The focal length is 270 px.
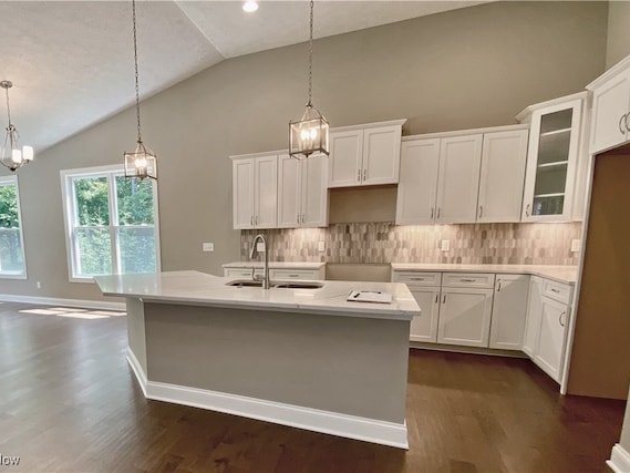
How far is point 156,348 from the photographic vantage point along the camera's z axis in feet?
6.72

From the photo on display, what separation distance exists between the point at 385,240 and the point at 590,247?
1.80 meters

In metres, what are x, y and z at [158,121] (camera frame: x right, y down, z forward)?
(-2.44, -1.80, 4.22)

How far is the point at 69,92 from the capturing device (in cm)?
368

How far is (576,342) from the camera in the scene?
212cm

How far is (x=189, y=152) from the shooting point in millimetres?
4135

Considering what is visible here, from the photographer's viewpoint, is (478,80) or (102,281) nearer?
(102,281)

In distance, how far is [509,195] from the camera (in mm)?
2812

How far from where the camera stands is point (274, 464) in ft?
4.87

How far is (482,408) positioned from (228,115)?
437 cm

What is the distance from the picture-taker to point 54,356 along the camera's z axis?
2849mm

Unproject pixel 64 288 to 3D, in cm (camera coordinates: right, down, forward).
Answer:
(-466, 97, 500)

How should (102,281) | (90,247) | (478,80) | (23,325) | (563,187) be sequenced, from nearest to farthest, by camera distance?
(102,281)
(563,187)
(478,80)
(23,325)
(90,247)

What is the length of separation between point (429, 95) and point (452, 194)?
1233mm

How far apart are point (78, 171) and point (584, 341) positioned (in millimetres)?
6997

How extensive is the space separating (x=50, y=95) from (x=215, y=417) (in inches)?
184

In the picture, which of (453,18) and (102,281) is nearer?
(102,281)

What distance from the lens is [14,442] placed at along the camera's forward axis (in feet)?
5.41

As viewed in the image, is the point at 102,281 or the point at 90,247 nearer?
the point at 102,281

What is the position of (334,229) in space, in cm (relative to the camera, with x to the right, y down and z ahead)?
(26, -9, 357)

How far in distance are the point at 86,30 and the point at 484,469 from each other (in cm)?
504

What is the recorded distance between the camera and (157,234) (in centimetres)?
436

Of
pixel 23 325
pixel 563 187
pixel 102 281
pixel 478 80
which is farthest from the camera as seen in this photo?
pixel 23 325
